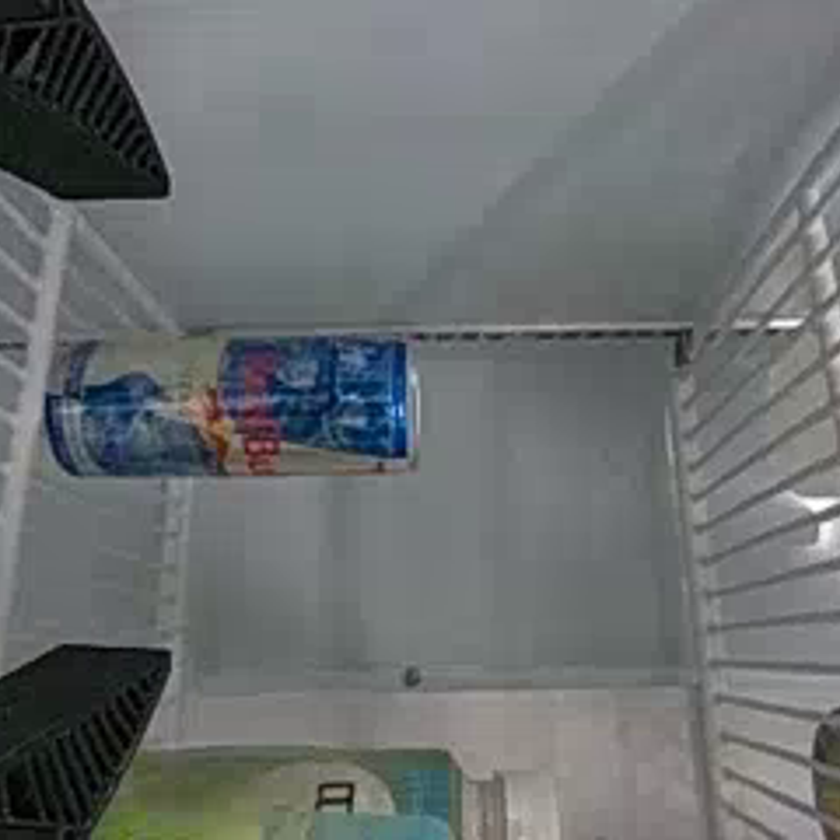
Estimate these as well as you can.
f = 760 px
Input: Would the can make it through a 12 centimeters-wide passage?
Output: Yes
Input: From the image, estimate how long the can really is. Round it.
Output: Somewhere around 13 centimeters.
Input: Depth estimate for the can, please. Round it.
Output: Somewhere near 27 centimeters.
